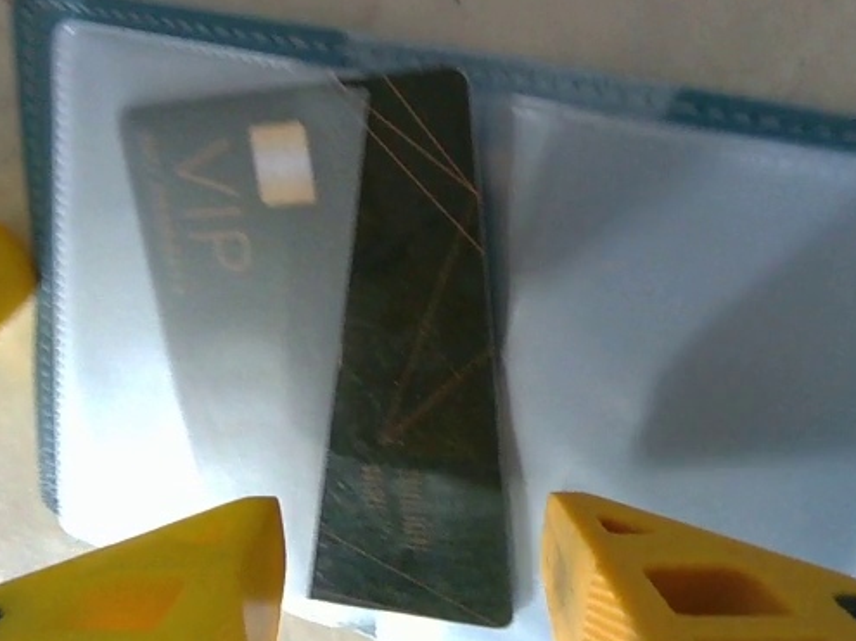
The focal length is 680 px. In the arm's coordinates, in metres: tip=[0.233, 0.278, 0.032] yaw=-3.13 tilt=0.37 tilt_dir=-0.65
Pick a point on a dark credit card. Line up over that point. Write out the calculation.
Dark credit card: pixel (417, 379)
Spot straight below the gripper: (435, 484)
Gap right in the picture ≈ -0.003 m
Gap up in the picture ≈ 0.018 m
Picture right, in the arm's axes = (cos(yaw), sin(yaw)) = (cos(-3.13), sin(-3.13)) = (-1.000, -0.012)
Picture up, in the arm's axes = (-sin(yaw), cos(yaw)) = (0.012, -1.000)
Move = gap right × picture right + gap up × picture up = -0.003 × (-1.000, -0.012) + 0.018 × (0.012, -1.000) = (0.003, -0.018) m
New position = tip + move = (0.233, 0.278) + (0.003, -0.018) = (0.236, 0.260) m
Length of the move = √(0.003² + (-0.018)²) = 0.018 m
Lined up already (within 0.02 m)? 0.018 < 0.02, so yes
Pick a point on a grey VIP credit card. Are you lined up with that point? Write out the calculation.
Grey VIP credit card: pixel (244, 266)
Spot straight below the gripper: (435, 484)
Gap right in the picture ≈ -0.031 m
Gap up in the picture ≈ 0.033 m
Picture right, in the arm's axes = (cos(yaw), sin(yaw)) = (cos(-3.13), sin(-3.13)) = (-1.000, -0.012)
Picture up, in the arm's axes = (-sin(yaw), cos(yaw)) = (0.012, -1.000)
Move = gap right × picture right + gap up × picture up = -0.031 × (-1.000, -0.012) + 0.033 × (0.012, -1.000) = (0.031, -0.033) m
New position = tip + move = (0.233, 0.278) + (0.031, -0.033) = (0.264, 0.245) m
Length of the move = √(0.031² + (-0.033)²) = 0.045 m
Lined up (within 0.02 m)? 0.045 ≥ 0.02, so no
